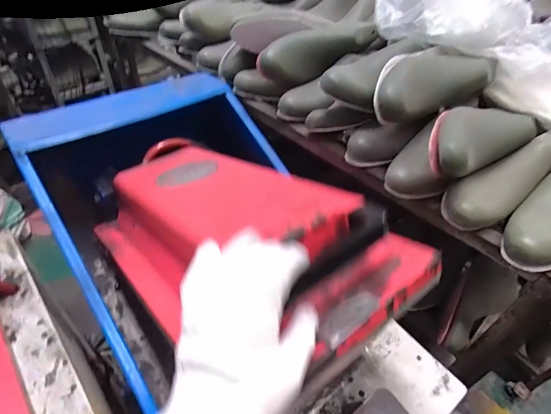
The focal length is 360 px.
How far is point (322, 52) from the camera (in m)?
0.669
